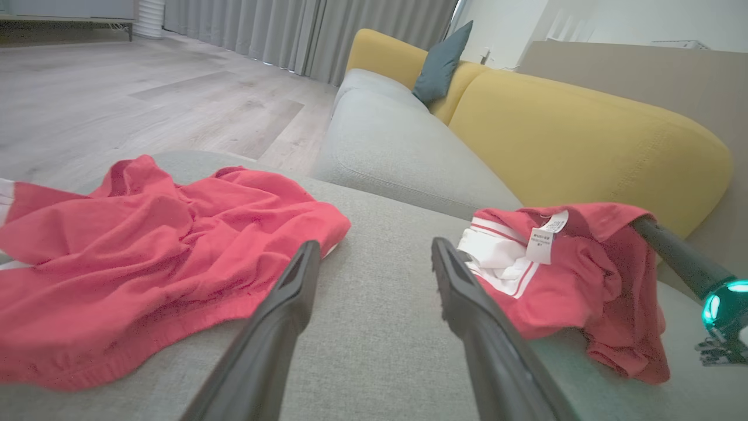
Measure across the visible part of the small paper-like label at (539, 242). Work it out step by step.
Actual size: about 3.4 cm
Edge pixels: (537, 262), (541, 229)
Apparent size = sqrt((541 - 537)^2 + (262 - 229)^2) = 33 px
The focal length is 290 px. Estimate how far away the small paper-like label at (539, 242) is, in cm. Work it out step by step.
Depth = focal length * actual size / apparent size = 290 * 3.4 / 33 = 29.9 cm
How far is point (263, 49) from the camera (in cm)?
317.3
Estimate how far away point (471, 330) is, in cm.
7.2
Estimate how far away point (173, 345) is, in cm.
17.3
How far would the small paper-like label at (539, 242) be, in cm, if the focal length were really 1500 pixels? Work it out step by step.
Depth = focal length * actual size / apparent size = 1500 * 3.4 / 33 = 154.5 cm
